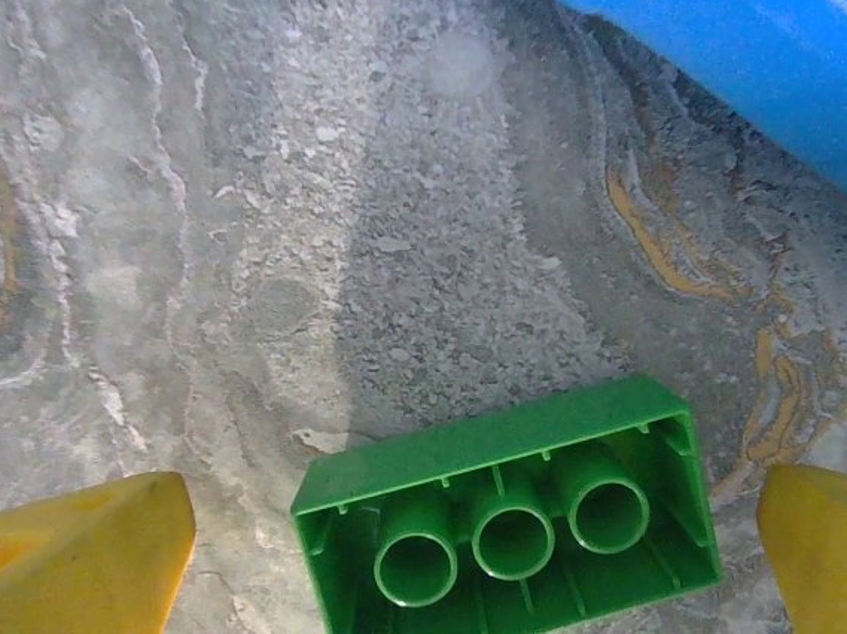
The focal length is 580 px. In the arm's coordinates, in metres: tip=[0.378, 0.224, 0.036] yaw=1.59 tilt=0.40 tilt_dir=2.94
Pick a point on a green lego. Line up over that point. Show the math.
Green lego: at (506, 517)
Going straight down, the gripper lands at: (477, 497)
Offset right in the image ≈ 0.005 m
Offset up in the image ≈ -0.006 m
Image right, in the arm's axes = (cos(yaw), sin(yaw)) = (cos(1.59), sin(1.59)) = (-0.019, 1.000)
Image up, in the arm's axes = (-sin(yaw), cos(yaw)) = (-1.000, -0.019)
Move = offset right × image right + offset up × image up = 0.005 × (-0.019, 1.000) + (-0.006) × (-1.000, -0.019) = (0.006, 0.005) m
Target = tip + move = (0.378, 0.224) + (0.006, 0.005) = (0.384, 0.229) m
Length of the move = √(0.006² + 0.005²) = 0.008 m
Lined up to begin with (within 0.02 m)? 0.008 < 0.02, so yes
